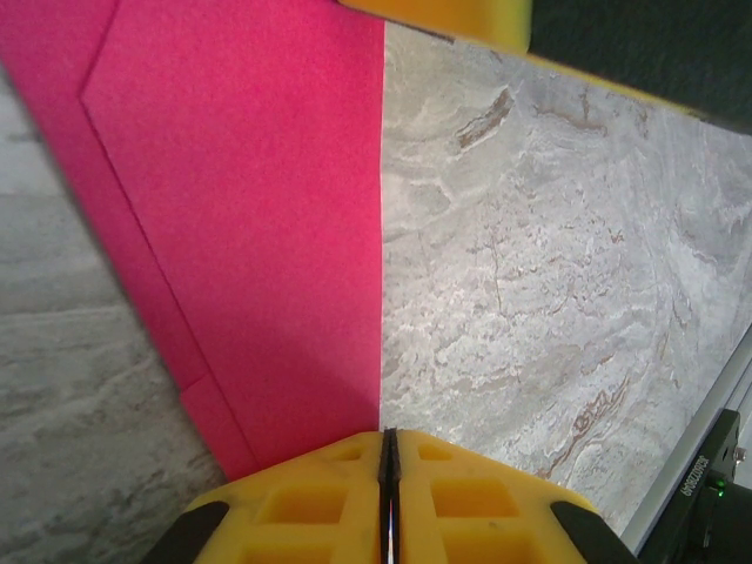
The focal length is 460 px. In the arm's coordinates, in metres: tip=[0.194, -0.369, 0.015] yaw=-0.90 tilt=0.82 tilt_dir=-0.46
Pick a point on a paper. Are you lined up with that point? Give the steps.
Paper: at (259, 212)
Spot straight below the gripper: (374, 448)
Error right in the picture ≈ -0.025 m
Error up in the picture ≈ 0.048 m
Picture right, in the arm's axes = (cos(yaw), sin(yaw)) = (cos(-0.90), sin(-0.90)) = (0.622, -0.783)
Picture up, in the arm's axes = (-sin(yaw), cos(yaw)) = (0.783, 0.622)
Move = error right × picture right + error up × picture up = -0.025 × (0.622, -0.783) + 0.048 × (0.783, 0.622) = (0.022, 0.049) m
Goal = tip + move = (0.194, -0.369) + (0.022, 0.049) = (0.216, -0.320) m
Length of the move = √(0.022² + 0.049²) = 0.054 m
Lined up (within 0.02 m)? 0.054 ≥ 0.02, so no
